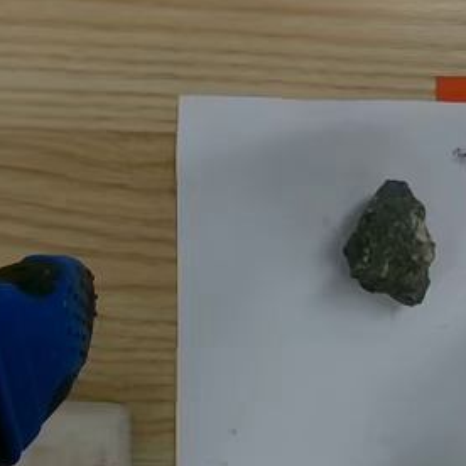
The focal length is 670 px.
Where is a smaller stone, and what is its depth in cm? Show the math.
Pixel: (389, 250)
Edge pixels: (373, 291), (422, 205)
Span in pixels = √((422 − 373)² + (291 − 205)²) = 99 px
True span ≈ 2.3 cm
Distance = focal length × true span / span in pixels = 670 × 2.3 / 99 = 15.6 cm
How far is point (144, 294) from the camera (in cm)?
16.7
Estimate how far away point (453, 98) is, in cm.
15.9
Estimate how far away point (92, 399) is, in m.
0.172
